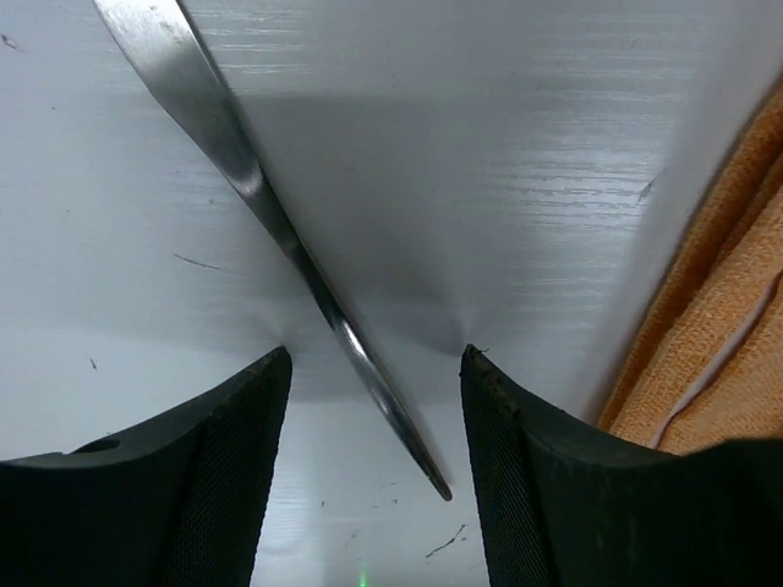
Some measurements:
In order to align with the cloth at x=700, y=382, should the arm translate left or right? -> Right!
